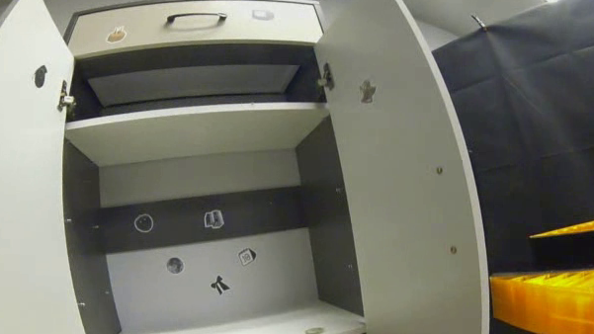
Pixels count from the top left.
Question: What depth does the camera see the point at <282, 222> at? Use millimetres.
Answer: ~757 millimetres.

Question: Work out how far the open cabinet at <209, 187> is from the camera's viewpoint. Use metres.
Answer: ~0.731 metres.

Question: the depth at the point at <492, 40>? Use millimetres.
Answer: ~1014 millimetres.

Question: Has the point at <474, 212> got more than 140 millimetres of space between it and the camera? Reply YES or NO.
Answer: YES.

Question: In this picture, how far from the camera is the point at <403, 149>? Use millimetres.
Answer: ~388 millimetres.

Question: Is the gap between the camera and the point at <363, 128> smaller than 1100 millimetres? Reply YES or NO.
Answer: YES.

